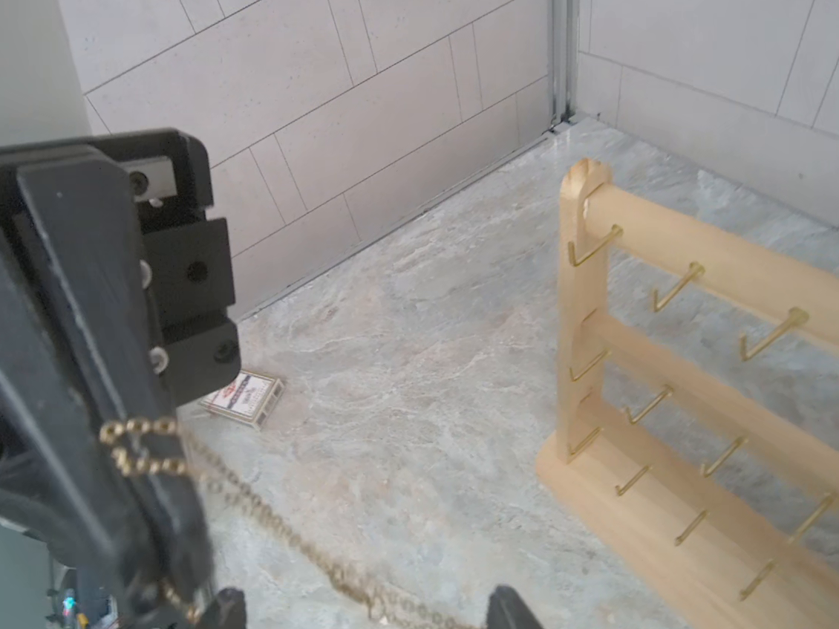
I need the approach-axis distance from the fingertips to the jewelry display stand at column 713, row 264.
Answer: Roughly 5.7 in ahead of the tips.
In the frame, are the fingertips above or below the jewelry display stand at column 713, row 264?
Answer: In the frame, the fingertips are below the jewelry display stand at column 713, row 264.
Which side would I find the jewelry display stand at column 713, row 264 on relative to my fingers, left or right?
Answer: Right, that's it.
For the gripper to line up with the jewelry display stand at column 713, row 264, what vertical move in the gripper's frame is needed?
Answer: 0.5 in up in the wrist view.
